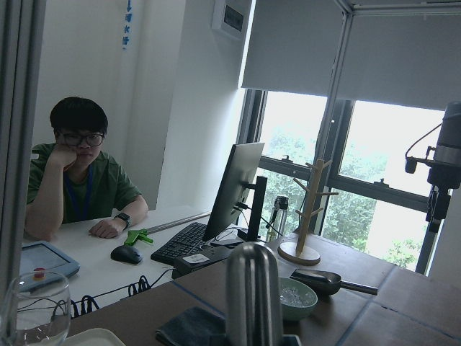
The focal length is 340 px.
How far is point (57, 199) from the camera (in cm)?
118.6
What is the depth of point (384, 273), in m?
1.15
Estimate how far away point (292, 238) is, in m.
1.32
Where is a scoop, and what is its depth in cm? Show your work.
Position in the image: (325, 282)
Edges: (290, 277), (377, 291)
Apparent size = √((377 − 290)² + (291 − 277)²) = 88 px
True size ≈ 22.6 cm
Distance = focal length × true size / apparent size = 340 × 22.6 / 88 = 87.3 cm
